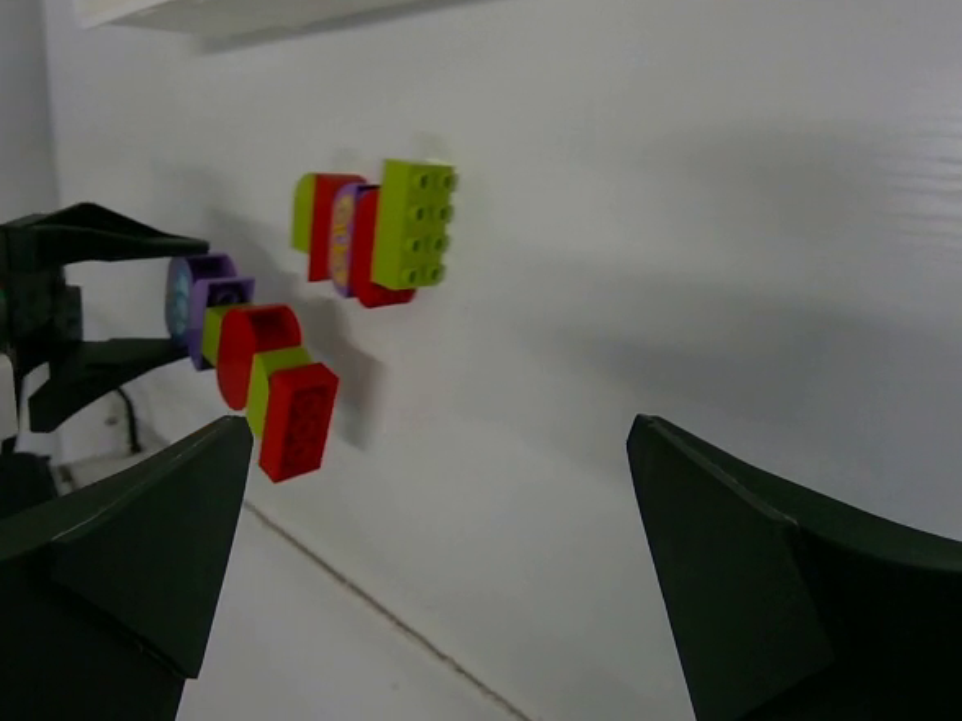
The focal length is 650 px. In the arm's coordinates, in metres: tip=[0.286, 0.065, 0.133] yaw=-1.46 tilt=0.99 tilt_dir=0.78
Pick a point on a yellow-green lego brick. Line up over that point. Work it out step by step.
Yellow-green lego brick: pixel (414, 213)
Going straight down, the gripper lands at: (694, 350)
Error right in the image ≈ -0.129 m
Error up in the image ≈ 0.058 m
Image right, in the arm's axes = (cos(yaw), sin(yaw)) = (cos(-1.46), sin(-1.46)) = (0.111, -0.994)
Image up, in the arm's axes = (-sin(yaw), cos(yaw)) = (0.994, 0.111)
Move = error right × image right + error up × image up = -0.129 × (0.111, -0.994) + 0.058 × (0.994, 0.111) = (0.043, 0.135) m
New position = tip + move = (0.286, 0.065) + (0.043, 0.135) = (0.329, 0.200) m
Distance to move = √(0.043² + 0.135²) = 0.142 m
Lined up to begin with (within 0.02 m)? 0.142 ≥ 0.02, so no
